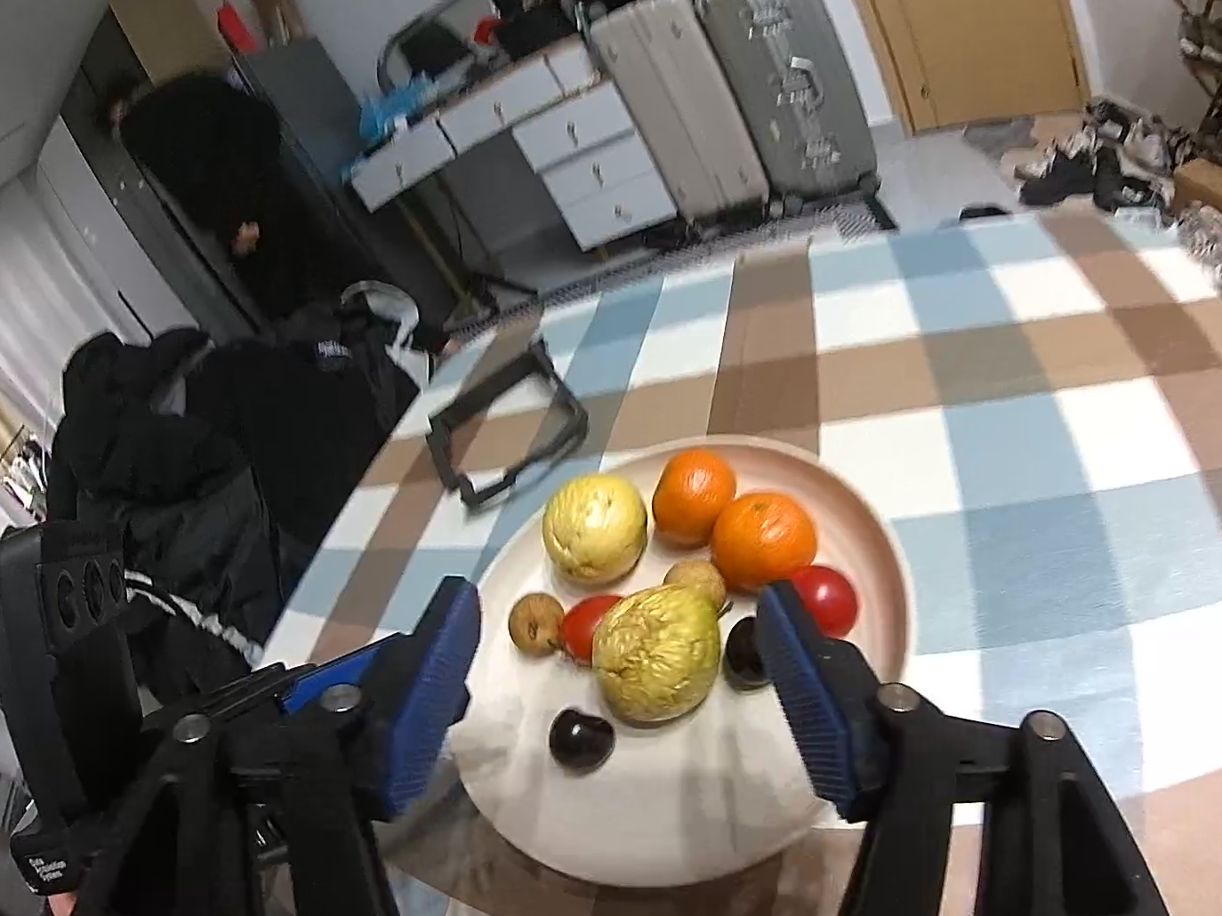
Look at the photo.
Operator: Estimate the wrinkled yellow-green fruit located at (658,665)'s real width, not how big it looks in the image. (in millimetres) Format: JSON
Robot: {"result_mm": 49}
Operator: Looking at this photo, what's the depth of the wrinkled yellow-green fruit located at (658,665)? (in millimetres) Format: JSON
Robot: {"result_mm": 190}
